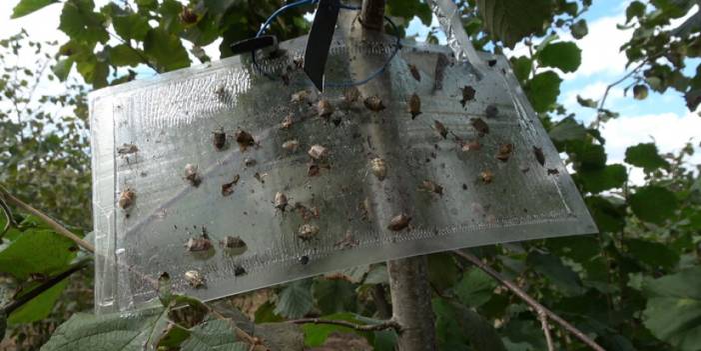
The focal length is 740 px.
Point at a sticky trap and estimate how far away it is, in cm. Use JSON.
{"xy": [314, 170], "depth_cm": 47.2}
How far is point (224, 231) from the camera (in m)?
0.445
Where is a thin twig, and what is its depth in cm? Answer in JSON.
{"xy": [351, 325], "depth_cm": 45.8}
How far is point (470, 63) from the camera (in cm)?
54.1
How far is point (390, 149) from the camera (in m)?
0.481
